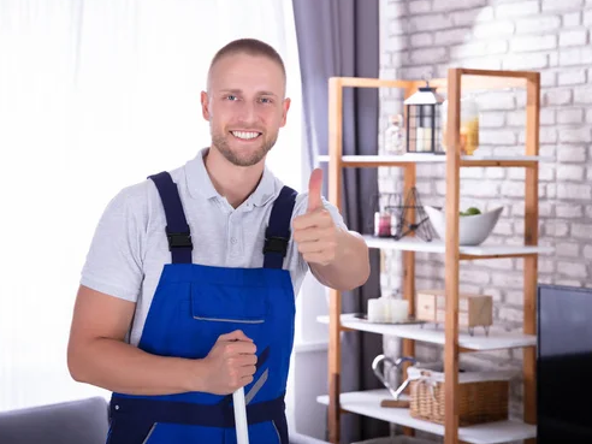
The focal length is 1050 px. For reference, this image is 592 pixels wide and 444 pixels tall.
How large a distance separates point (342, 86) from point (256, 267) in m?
2.67

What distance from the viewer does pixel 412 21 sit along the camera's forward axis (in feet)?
16.6

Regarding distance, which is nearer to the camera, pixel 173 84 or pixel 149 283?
pixel 149 283

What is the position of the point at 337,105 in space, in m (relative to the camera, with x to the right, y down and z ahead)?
(0.18, -0.51, 4.55)

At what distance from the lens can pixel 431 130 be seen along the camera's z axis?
14.3 feet

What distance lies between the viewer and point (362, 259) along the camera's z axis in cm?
208

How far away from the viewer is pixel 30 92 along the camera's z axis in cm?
408

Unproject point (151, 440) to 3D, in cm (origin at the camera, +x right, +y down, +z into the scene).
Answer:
(-28, 43, 205)

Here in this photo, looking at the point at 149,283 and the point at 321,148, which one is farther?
the point at 321,148

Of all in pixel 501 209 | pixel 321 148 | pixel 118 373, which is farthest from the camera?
pixel 321 148

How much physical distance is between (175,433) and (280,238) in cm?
44

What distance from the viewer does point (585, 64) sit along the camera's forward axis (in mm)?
4137

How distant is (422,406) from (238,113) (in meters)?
2.53

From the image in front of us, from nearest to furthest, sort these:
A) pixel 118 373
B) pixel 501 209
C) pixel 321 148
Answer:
1. pixel 118 373
2. pixel 501 209
3. pixel 321 148

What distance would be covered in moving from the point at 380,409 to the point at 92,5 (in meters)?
2.07

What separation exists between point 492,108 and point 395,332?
108cm

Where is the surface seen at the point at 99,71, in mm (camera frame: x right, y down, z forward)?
(-802, -613, 4260)

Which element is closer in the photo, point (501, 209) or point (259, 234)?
point (259, 234)

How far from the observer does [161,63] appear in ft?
14.6

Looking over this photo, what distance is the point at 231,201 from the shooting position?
2155 mm

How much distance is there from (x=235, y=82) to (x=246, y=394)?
612 millimetres

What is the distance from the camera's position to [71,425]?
12.2ft

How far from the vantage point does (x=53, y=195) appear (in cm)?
415
